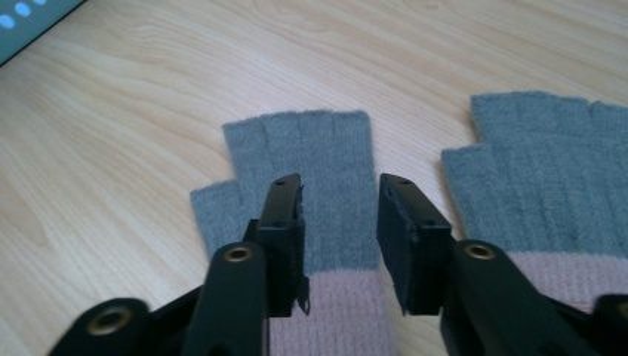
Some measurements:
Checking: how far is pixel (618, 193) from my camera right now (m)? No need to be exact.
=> 0.17 m
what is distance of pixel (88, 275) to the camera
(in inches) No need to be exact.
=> 7 in
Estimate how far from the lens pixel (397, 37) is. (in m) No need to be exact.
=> 0.24 m
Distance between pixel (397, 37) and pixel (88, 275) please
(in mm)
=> 257 mm
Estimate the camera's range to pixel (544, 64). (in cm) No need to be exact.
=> 22 cm
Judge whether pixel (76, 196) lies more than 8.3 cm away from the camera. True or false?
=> True
